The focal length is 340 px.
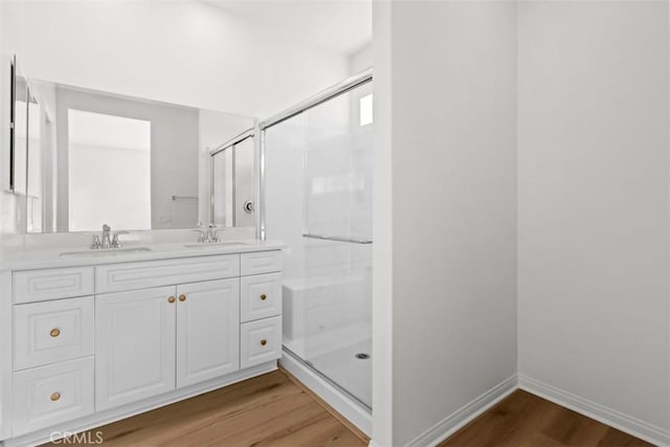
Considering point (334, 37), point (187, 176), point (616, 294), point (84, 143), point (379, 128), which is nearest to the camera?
point (379, 128)

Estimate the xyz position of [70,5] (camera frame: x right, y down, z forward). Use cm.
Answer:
(-153, -126, 198)

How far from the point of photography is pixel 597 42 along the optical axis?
5.48 feet

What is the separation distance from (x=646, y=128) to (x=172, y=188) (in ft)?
8.61

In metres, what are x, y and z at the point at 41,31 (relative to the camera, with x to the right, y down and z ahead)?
(-1.64, -1.07, 1.91)

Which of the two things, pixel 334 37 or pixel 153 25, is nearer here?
pixel 153 25

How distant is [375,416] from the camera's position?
56.9 inches

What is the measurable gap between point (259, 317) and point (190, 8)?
2149 mm

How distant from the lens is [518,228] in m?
2.00

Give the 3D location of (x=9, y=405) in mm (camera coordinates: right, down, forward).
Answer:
(-1326, 743, 1396)

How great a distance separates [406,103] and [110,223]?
1848 millimetres

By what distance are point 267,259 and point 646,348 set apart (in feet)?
6.49

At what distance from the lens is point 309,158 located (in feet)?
7.95

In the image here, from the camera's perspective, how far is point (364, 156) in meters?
1.96

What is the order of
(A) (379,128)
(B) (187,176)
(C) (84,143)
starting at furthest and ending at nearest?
(B) (187,176) > (C) (84,143) > (A) (379,128)

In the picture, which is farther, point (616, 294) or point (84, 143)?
point (84, 143)

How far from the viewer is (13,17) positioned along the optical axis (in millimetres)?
1710

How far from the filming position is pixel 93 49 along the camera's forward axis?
2059mm

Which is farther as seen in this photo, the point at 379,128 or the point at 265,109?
the point at 265,109

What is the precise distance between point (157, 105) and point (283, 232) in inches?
48.3

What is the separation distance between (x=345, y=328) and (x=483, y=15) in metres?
1.88

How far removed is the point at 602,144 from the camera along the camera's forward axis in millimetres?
1660

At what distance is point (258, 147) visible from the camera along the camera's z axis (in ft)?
8.88
